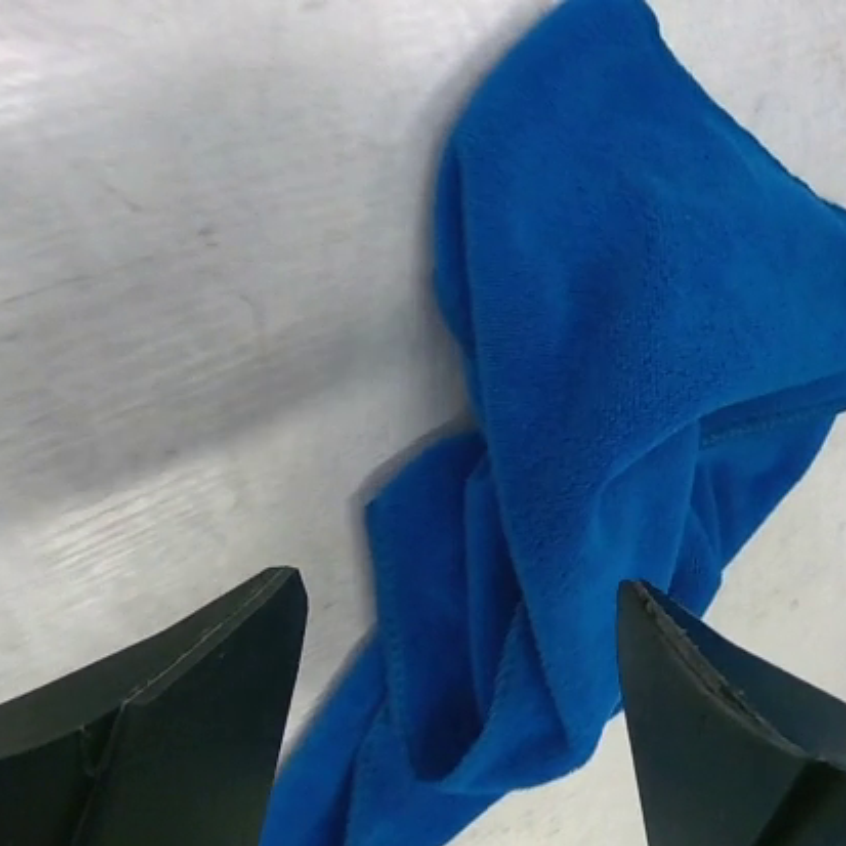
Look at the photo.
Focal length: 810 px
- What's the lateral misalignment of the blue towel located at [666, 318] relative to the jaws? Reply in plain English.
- The lateral offset of the blue towel from the gripper fingertips is 54 mm to the right.
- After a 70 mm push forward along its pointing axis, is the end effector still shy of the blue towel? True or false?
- True.
